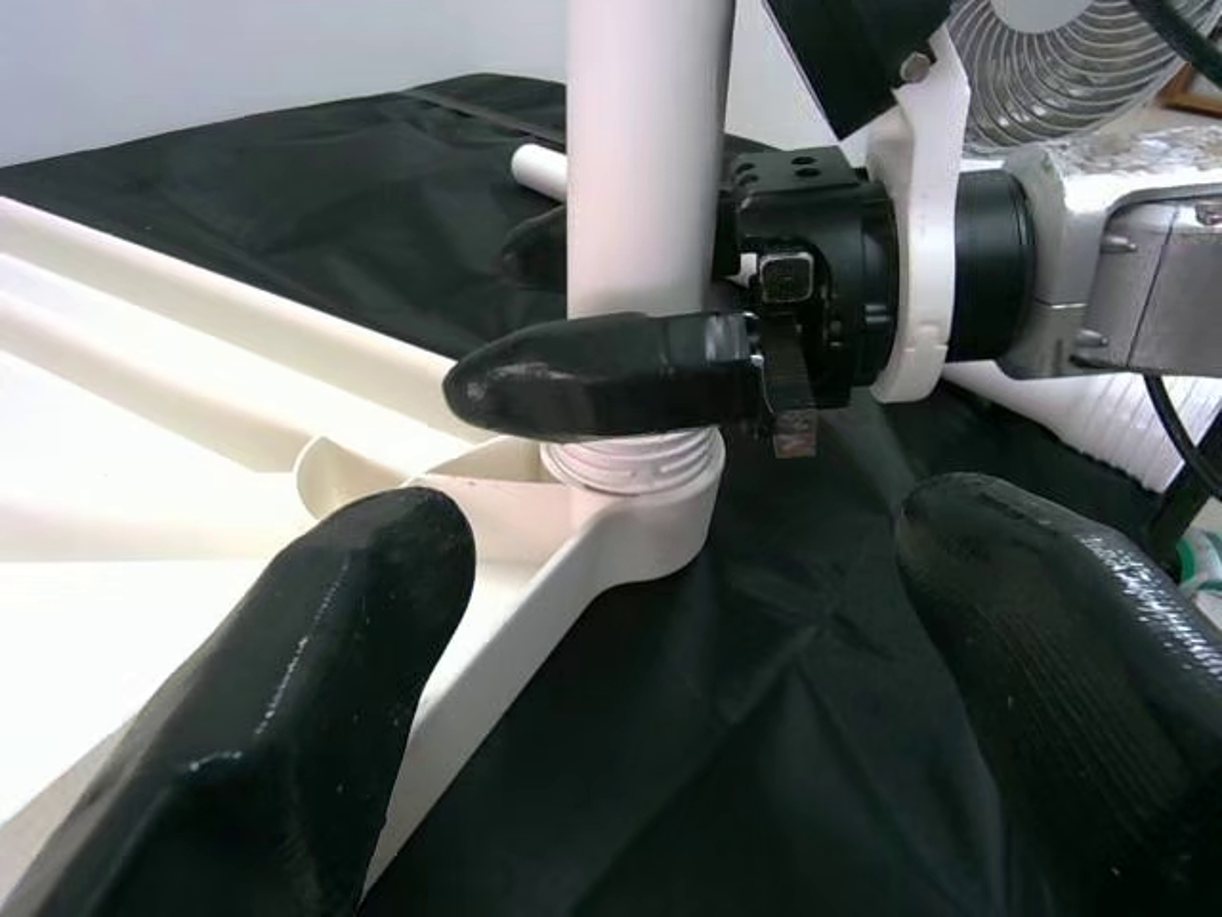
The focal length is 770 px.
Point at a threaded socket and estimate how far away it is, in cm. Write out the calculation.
Location: (631, 478)
Opposite edges: (550, 473), (723, 457)
Size in the image = √((723 − 550)² + (473 − 457)²) = 174 px
Actual size ≈ 4.7 cm
Depth = focal length × actual size / size in the image = 770 × 4.7 / 174 = 20.8 cm
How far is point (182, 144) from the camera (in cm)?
48.7
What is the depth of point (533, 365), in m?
0.147
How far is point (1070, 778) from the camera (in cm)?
6.5
